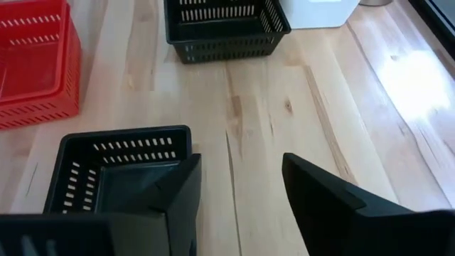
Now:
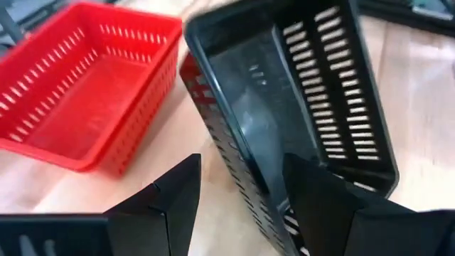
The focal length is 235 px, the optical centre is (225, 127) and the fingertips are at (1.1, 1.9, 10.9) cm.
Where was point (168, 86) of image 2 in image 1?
[78, 51]
